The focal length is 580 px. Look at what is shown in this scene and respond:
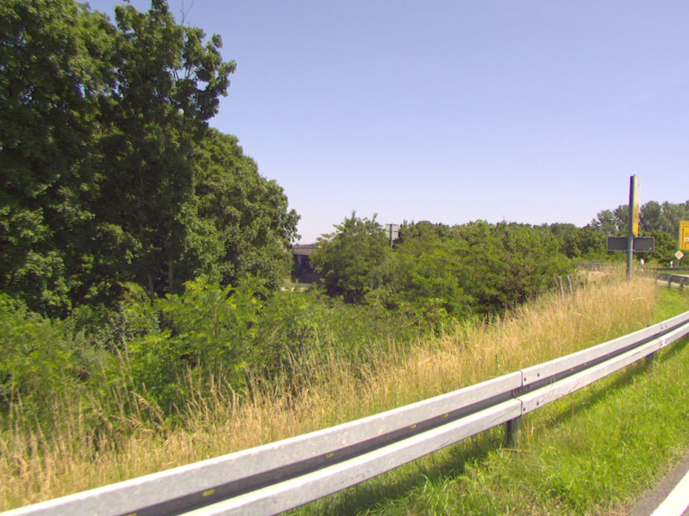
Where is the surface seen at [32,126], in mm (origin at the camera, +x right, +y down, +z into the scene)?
(-13020, -5303, 23529)

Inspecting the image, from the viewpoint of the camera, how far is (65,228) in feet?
94.0

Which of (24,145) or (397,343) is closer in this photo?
(397,343)

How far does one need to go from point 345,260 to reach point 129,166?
3935cm

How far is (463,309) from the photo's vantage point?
78.9 ft

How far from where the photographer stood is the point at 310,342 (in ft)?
26.4

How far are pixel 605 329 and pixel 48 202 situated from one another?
2304cm

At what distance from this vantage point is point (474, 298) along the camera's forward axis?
23.4 meters

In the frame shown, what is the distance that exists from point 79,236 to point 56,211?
2.28m

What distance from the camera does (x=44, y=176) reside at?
81.5 ft

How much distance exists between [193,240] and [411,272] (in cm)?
1058

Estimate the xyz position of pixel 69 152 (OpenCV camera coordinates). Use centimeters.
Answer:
(-1257, -465, 2585)

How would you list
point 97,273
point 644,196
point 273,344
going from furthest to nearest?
1. point 97,273
2. point 644,196
3. point 273,344

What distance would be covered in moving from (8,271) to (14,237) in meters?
1.47

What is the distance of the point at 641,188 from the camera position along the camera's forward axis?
20949 mm

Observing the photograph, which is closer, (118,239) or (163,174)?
(163,174)

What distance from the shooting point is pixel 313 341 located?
8.09m

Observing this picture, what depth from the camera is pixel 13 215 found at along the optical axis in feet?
78.0

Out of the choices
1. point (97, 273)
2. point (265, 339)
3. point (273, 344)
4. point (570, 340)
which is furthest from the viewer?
point (97, 273)

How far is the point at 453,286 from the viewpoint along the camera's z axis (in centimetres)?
2334

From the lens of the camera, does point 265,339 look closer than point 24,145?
Yes

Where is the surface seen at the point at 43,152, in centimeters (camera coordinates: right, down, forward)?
(-1390, -469, 2597)

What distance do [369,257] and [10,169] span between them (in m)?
45.6
